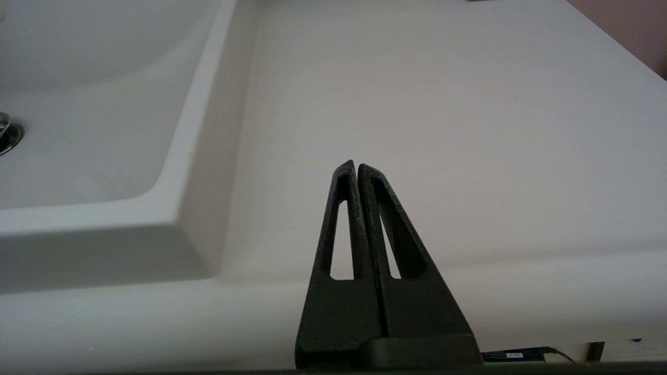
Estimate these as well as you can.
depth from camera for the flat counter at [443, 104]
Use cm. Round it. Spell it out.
twenty-seven centimetres
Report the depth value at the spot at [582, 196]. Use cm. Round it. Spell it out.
twenty-one centimetres
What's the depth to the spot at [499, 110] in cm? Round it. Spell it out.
twenty-six centimetres
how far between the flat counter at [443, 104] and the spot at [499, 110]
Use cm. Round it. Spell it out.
four centimetres
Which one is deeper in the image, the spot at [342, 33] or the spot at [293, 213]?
the spot at [342, 33]
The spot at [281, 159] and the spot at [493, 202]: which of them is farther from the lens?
the spot at [281, 159]
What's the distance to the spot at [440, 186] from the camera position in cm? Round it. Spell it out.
twenty-two centimetres
